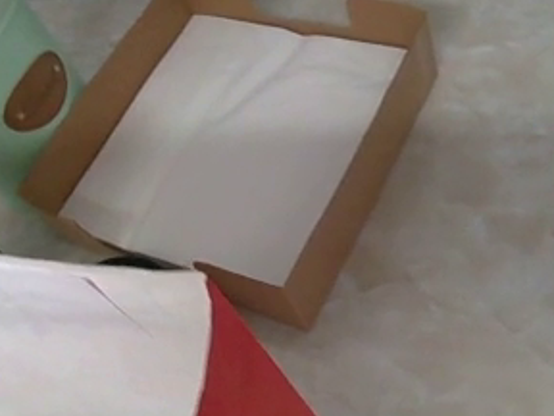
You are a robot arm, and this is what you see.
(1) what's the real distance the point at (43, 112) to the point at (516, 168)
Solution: Around 30.5 cm, point to point.
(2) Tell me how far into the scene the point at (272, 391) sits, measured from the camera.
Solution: I'd estimate 19.6 cm.
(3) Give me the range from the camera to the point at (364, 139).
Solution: Roughly 43.8 cm from the viewpoint.
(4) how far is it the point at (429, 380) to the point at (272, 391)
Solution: Roughly 23.1 cm in a straight line.
